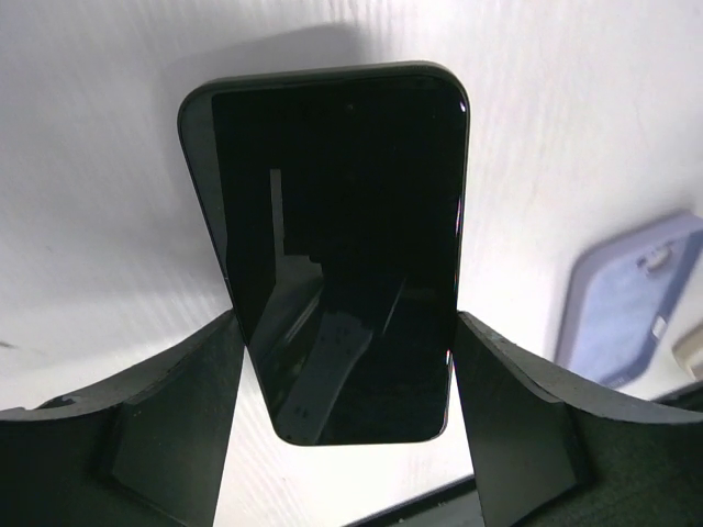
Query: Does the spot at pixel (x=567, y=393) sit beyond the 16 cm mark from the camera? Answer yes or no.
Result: No.
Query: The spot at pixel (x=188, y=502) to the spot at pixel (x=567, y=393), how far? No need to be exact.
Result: 8 cm.
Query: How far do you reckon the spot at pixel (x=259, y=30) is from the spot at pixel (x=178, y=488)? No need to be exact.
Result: 11 cm.
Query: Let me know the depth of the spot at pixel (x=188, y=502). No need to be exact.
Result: 10 cm.
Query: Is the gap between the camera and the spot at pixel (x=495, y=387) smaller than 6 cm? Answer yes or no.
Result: No.
